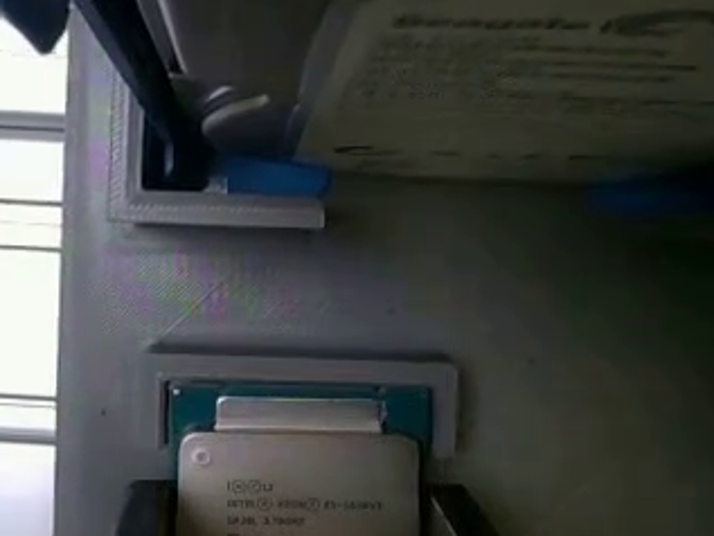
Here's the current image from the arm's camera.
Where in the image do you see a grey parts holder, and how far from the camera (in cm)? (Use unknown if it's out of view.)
(634, 381), 17.4 centimeters
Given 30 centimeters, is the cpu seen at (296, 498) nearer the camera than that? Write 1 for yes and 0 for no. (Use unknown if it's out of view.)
1
